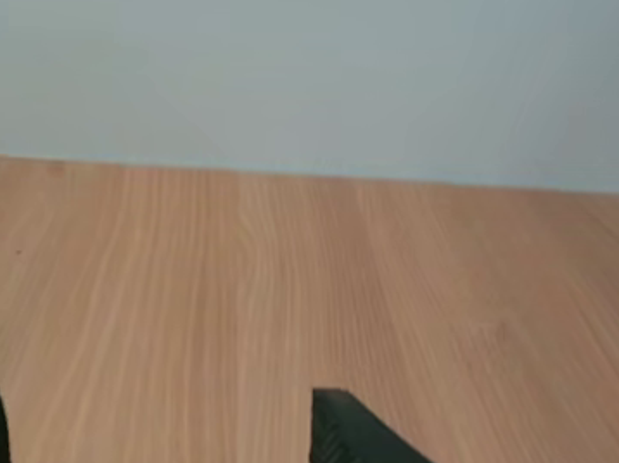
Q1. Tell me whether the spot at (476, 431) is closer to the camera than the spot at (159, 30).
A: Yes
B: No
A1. A: Yes

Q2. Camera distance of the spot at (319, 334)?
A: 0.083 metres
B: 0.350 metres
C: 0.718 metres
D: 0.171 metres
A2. B: 0.350 metres

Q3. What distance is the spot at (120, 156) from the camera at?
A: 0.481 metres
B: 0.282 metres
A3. A: 0.481 metres

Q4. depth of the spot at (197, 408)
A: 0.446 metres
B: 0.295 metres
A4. B: 0.295 metres

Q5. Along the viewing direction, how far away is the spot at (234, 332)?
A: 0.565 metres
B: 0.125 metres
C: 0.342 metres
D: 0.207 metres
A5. C: 0.342 metres

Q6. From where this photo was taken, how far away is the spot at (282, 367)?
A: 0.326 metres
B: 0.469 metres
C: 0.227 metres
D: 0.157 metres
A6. A: 0.326 metres

